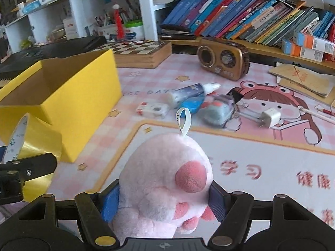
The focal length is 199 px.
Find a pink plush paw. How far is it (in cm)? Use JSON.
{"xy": [165, 180], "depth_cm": 11.0}
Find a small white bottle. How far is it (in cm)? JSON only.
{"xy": [189, 91], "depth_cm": 37.6}
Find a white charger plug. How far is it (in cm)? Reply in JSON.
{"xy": [271, 118], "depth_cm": 30.5}
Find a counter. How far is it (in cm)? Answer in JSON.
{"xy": [263, 151], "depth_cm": 28.4}
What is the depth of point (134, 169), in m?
0.12
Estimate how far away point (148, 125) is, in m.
0.36
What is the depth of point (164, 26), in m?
0.64
